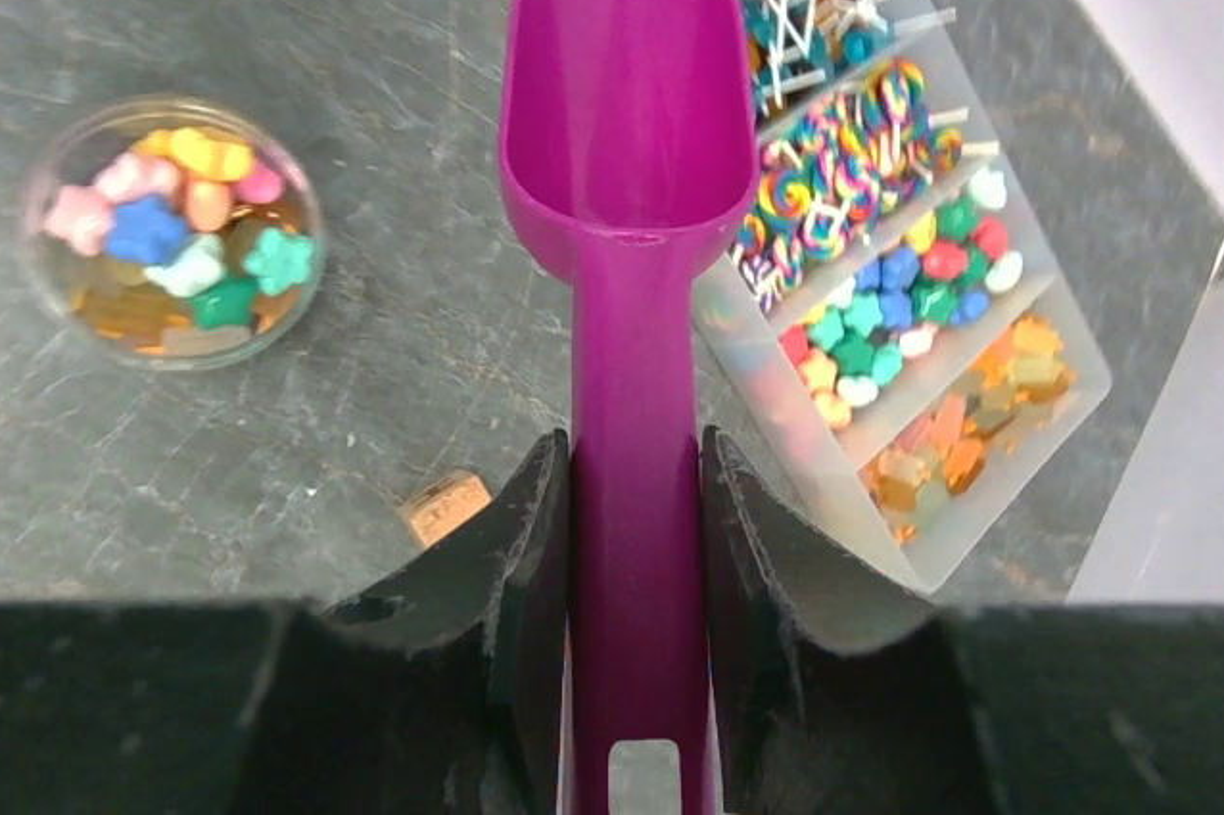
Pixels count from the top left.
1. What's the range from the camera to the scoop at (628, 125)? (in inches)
8.4 inches
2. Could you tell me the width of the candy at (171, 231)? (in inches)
3.1 inches
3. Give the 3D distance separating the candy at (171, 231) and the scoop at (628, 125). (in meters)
0.152 meters
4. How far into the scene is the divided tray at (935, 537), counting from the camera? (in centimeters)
41.1 centimeters
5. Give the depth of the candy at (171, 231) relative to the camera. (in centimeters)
25.7 centimeters
